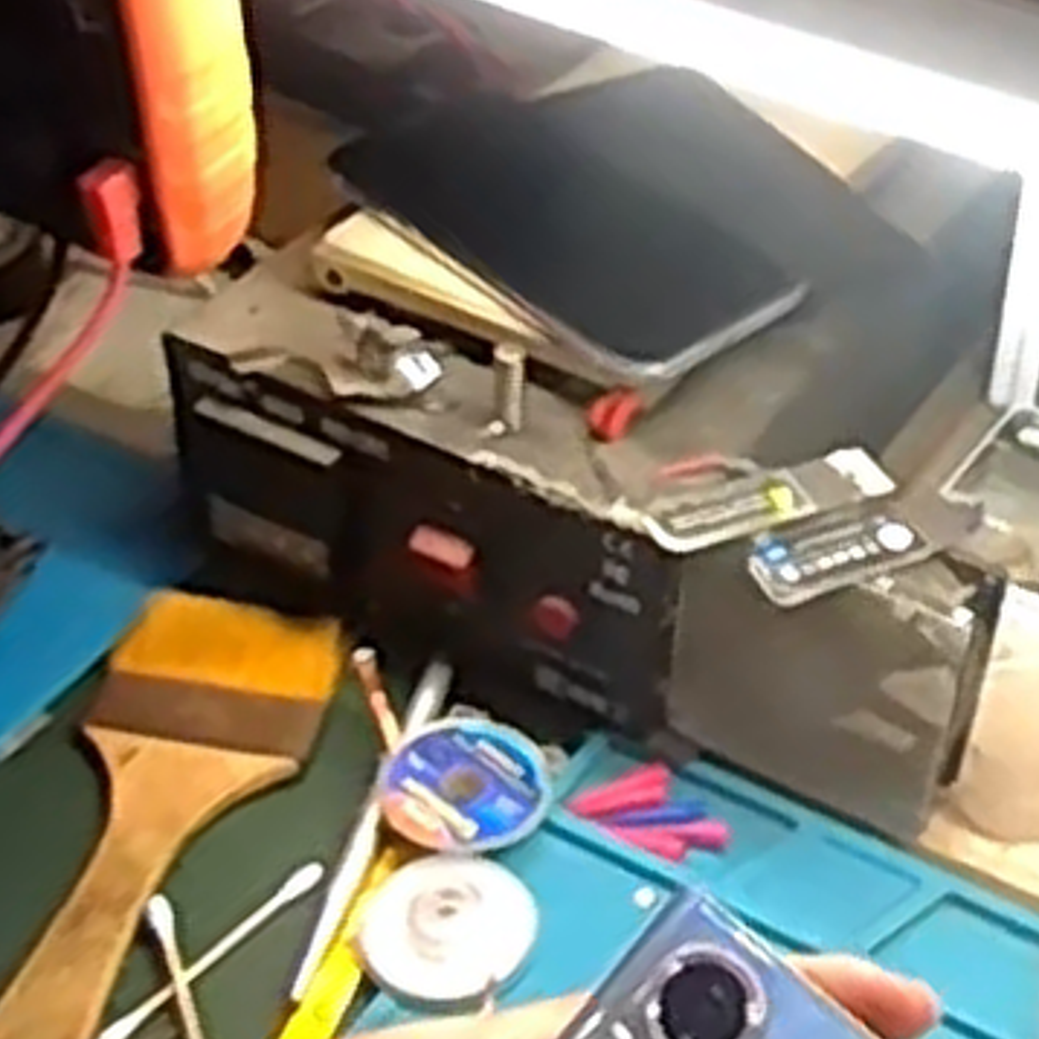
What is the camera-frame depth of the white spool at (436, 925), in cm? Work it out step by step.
Edges: (355, 932), (539, 932)
Physical span across the line of sight ≈ 4.7 cm
Span in pixels = 539 − 355 = 184 px
Focal length ≈ 1890 px
Depth = focal length × physical span ÷ span in pixels = 1890 × 4.7 ÷ 184 = 48.3 cm
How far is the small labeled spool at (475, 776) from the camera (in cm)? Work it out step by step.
Edges: (377, 785), (552, 785)
Physical span across the line of sight ≈ 4.7 cm
Span in pixels = 552 − 377 = 175 px
Depth = focal length × physical span ÷ span in pixels = 1890 × 4.7 ÷ 175 = 50.8 cm
